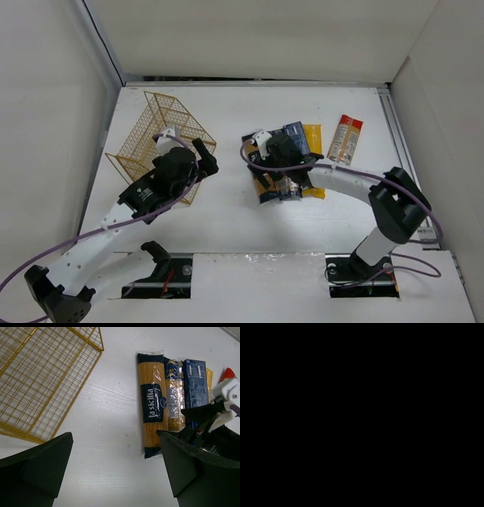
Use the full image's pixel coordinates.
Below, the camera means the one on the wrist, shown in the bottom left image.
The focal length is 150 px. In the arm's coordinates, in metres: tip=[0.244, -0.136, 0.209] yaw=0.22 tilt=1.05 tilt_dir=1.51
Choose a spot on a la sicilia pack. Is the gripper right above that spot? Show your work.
La sicilia pack: pixel (152, 402)
Where the gripper would land: (79, 434)
Error right in the image ~ 0.177 m
Error up in the image ~ 0.082 m
Image right, in the arm's axes = (cos(yaw), sin(yaw)) = (cos(0.22), sin(0.22)) = (0.976, 0.218)
Image up, in the arm's axes = (-sin(yaw), cos(yaw)) = (-0.218, 0.976)
Move = error right * image right + error up * image up = 0.177 * (0.976, 0.218) + 0.082 * (-0.218, 0.976) = (0.155, 0.119) m
New position = tip + move = (0.244, -0.136) + (0.155, 0.119) = (0.399, -0.017) m
Distance to move = sqrt(0.155**2 + 0.119**2) = 0.195 m
Lined up (within 0.02 m)? 0.195 >= 0.02, so no
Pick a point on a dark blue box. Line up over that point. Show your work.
Dark blue box: pixel (194, 383)
Where the gripper would land: (79, 434)
Error right in the image ~ 0.325 m
Error up in the image ~ 0.149 m
Image right, in the arm's axes = (cos(yaw), sin(yaw)) = (cos(0.22), sin(0.22)) = (0.976, 0.218)
Image up, in the arm's axes = (-sin(yaw), cos(yaw)) = (-0.218, 0.976)
Move = error right * image right + error up * image up = 0.325 * (0.976, 0.218) + 0.149 * (-0.218, 0.976) = (0.285, 0.216) m
New position = tip + move = (0.244, -0.136) + (0.285, 0.216) = (0.529, 0.080) m
Distance to move = sqrt(0.285**2 + 0.216**2) = 0.358 m
Lined up before the move (within 0.02 m)? 0.358 >= 0.02, so no
